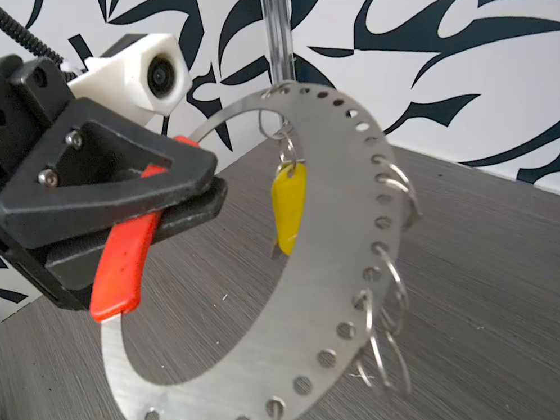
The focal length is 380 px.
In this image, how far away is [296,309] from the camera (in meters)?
0.10

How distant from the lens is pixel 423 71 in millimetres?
649

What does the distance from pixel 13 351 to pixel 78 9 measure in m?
0.49

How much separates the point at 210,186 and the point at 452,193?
0.52 m

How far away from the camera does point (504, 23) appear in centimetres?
55.8

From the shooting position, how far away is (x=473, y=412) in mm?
370

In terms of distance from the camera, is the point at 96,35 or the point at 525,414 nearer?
the point at 525,414

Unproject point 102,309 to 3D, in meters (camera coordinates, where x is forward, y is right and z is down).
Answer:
(0.106, -0.055, 0.029)

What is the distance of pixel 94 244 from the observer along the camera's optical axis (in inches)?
5.38

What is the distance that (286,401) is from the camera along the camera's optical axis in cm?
8.5

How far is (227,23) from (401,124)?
0.34 meters

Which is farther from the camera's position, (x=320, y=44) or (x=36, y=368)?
(x=320, y=44)

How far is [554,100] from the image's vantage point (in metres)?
0.56

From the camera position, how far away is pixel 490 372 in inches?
15.66

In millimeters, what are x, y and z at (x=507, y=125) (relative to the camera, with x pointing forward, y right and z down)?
(604, 278, -96)

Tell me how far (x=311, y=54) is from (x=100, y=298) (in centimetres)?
73.8

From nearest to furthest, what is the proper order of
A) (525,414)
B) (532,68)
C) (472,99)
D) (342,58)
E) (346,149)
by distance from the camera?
(346,149) < (525,414) < (532,68) < (472,99) < (342,58)
